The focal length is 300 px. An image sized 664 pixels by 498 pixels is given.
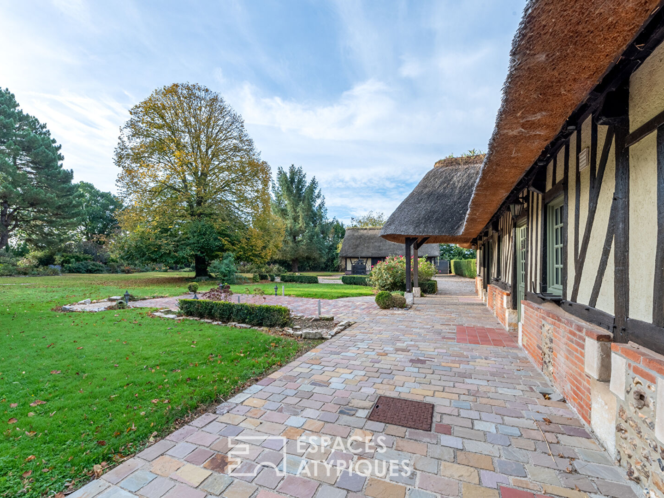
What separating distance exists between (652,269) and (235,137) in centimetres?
1981

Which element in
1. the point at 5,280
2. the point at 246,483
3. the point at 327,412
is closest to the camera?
the point at 246,483

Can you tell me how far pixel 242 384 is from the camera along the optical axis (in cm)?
366

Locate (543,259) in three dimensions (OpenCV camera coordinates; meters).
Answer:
(3.08, 0.15, 4.45)

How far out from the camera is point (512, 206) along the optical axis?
5938 millimetres

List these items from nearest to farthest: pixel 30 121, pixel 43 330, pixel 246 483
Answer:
pixel 246 483 < pixel 43 330 < pixel 30 121

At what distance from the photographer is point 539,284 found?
14.8 feet

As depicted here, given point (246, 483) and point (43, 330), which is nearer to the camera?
point (246, 483)

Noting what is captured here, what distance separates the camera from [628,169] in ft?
7.42

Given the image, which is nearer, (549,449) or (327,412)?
(549,449)

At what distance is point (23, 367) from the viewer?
3956 millimetres

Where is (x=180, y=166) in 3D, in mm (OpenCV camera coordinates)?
(-8963, -4868, 17030)

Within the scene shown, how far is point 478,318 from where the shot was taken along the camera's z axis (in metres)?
7.91

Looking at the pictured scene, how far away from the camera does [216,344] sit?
5285 mm

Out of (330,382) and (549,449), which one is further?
(330,382)

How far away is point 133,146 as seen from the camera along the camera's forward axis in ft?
54.2

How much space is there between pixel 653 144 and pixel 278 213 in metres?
30.7

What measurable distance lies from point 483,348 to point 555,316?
203 cm

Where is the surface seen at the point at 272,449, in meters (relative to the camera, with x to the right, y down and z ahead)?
(-0.49, 1.61, 2.34)

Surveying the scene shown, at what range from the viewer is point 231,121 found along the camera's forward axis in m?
18.4

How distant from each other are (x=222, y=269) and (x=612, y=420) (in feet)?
50.4

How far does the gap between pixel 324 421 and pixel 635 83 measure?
359 cm

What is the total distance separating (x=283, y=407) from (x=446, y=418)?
5.27 ft
